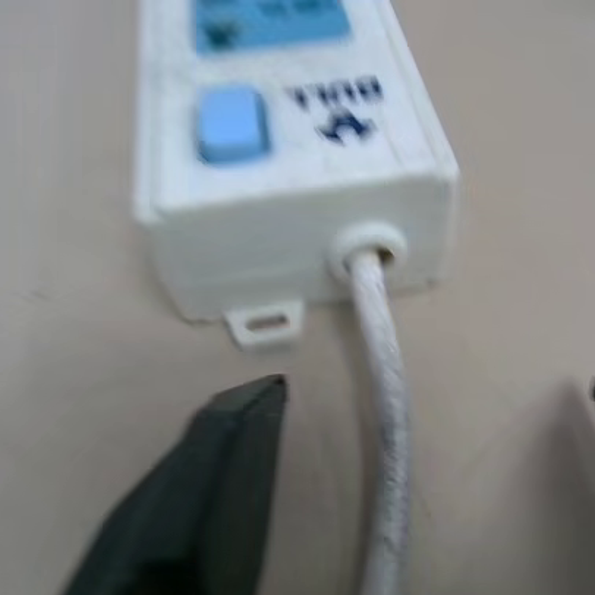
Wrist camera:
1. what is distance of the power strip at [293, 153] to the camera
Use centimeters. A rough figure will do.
11 cm or so.
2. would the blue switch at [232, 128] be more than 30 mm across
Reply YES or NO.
NO.
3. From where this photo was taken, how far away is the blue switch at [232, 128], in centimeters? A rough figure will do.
Roughly 11 cm.
